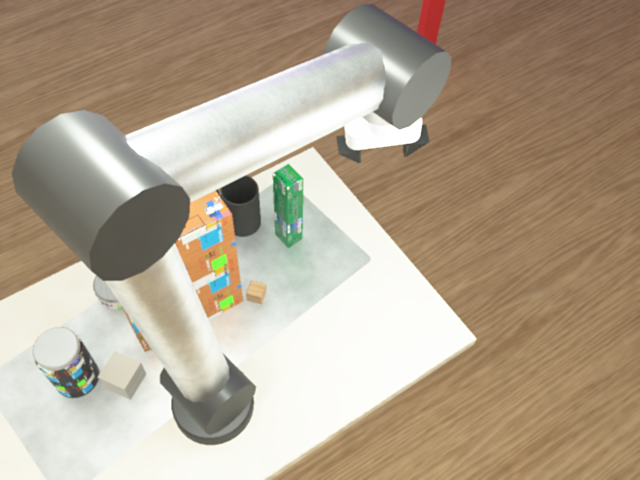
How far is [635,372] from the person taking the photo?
212.0 cm

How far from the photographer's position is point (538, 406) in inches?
80.71

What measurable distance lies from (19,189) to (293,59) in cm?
234.9

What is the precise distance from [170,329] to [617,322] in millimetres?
1835

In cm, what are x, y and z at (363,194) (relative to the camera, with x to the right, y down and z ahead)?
(15.8, -16.5, 246.2)

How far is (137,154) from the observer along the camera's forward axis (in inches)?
23.23

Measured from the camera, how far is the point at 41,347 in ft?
3.547

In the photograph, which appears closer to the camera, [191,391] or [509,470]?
[191,391]

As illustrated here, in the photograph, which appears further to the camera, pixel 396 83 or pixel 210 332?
pixel 210 332

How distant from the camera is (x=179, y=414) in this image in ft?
3.718

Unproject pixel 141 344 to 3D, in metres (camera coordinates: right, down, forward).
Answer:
(-0.316, 0.185, 1.198)

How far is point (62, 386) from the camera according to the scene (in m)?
1.125

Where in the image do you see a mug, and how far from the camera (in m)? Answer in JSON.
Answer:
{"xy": [245, 212], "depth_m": 1.301}

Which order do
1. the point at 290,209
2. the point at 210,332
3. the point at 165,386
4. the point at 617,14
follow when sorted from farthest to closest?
the point at 617,14 → the point at 290,209 → the point at 165,386 → the point at 210,332

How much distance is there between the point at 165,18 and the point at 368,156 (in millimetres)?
1138

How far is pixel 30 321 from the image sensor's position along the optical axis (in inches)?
49.39

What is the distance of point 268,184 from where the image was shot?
144.5cm

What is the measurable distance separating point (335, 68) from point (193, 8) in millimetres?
2471
